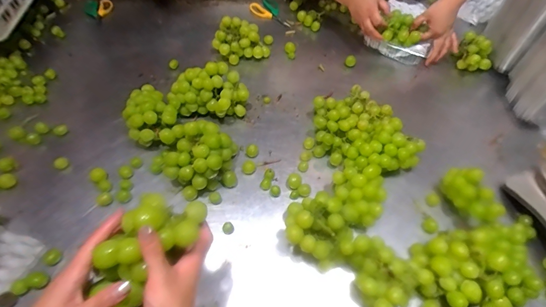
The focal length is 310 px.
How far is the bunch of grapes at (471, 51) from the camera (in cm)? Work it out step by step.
Edge pixels: (472, 30), (472, 71)
Physical span ≈ 11.0 cm
Apparent span = 71 − 30 = 41 px
Depth = focal length × physical span / apparent span = 310 × 11.0 / 41 = 83.2 cm
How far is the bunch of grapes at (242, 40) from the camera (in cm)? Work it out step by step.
Edge pixels: (211, 41), (272, 41)
Physical span ≈ 16.4 cm
Apparent span = 272 − 211 = 61 px
Depth = focal length × physical span / apparent span = 310 × 16.4 / 61 = 83.3 cm
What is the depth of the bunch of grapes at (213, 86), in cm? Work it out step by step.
Edge pixels: (167, 94), (249, 94)
Physical span ≈ 18.5 cm
Apparent span = 249 − 167 = 82 px
Depth = focal length × physical span / apparent span = 310 × 18.5 / 82 = 69.9 cm
